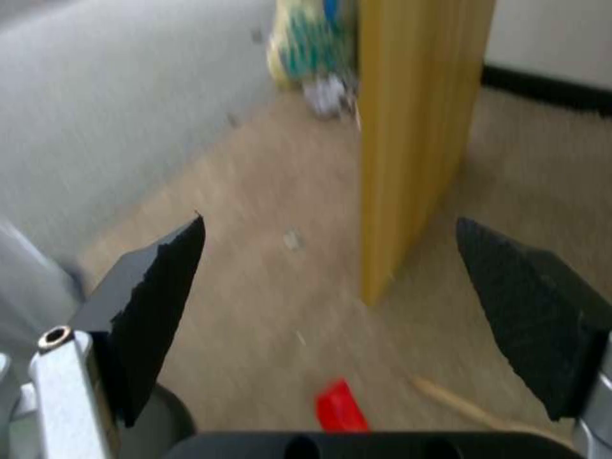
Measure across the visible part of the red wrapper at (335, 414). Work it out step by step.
Physical span ≈ 5.7 cm
Edges: (319, 423), (357, 403)
Apparent span = √((357 − 319)² + (423 − 403)²) = 43 px
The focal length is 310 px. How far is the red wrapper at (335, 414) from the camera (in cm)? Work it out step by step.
Depth = focal length × physical span ÷ apparent span = 310 × 5.7 ÷ 43 = 41.1 cm
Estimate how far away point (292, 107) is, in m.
0.967
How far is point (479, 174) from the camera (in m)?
0.692
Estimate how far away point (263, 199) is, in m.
0.742
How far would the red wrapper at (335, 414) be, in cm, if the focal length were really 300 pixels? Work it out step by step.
Depth = focal length × physical span ÷ apparent span = 300 × 5.7 ÷ 43 = 39.8 cm
